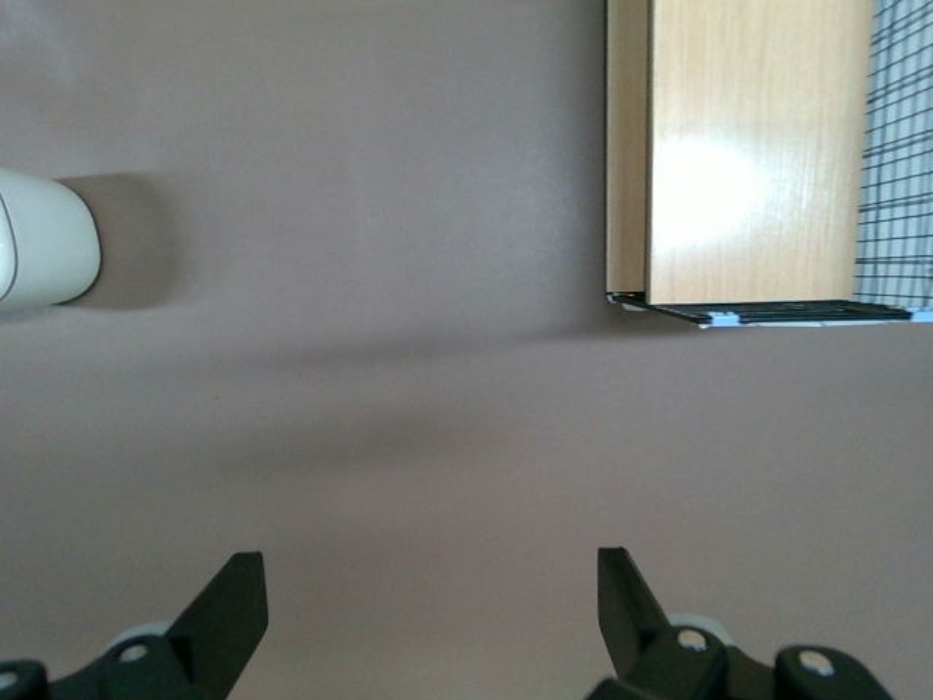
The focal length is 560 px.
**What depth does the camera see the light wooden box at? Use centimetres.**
40.9 cm.

